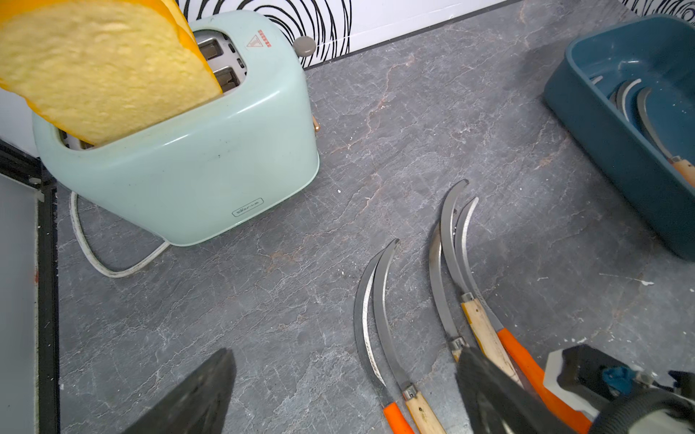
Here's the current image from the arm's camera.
> Give an estimate of the distance between pixel [416, 107] and pixel [398, 262]. I need it in millimetres.
254 millimetres
> What is the true 3D distance from pixel [334, 149] to pixel [63, 175]? I need it in millimetres.
287 millimetres
> What is the distance between pixel [631, 65] and pixel [517, 288], measured point to point? I need it in millimetres.
468 millimetres
> What's the range from the camera to pixel [517, 288]? I need it in millimetres.
309 millimetres
> How much more distant than pixel [398, 262] is pixel [334, 149]? I need it in millimetres.
61 millimetres
> Tell me if pixel [416, 107] is nearer to the camera than 180 millimetres. (Y/N)
N
> Of pixel [631, 65] and pixel [116, 77], is the latter farther from the camera? (Y/N)
N
